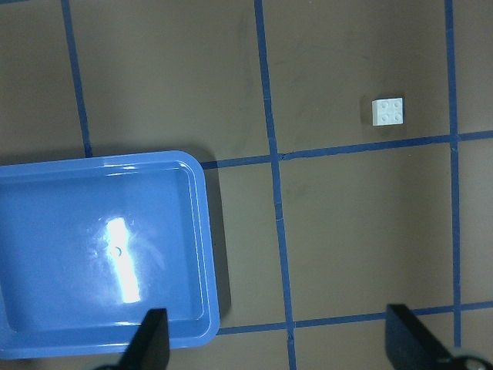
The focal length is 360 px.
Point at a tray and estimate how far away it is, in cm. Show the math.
Position in the image: (105, 235)
Edge pixels: (96, 157), (110, 352)
Size in the image = √((110 - 96)² + (352 - 157)²) = 196 px
Real size ≈ 26.6 cm
Depth = focal length · real size / size in the image = 360 · 26.6 / 196 = 48.9 cm
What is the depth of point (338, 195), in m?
0.48
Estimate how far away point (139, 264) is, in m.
0.50
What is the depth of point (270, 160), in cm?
47.6
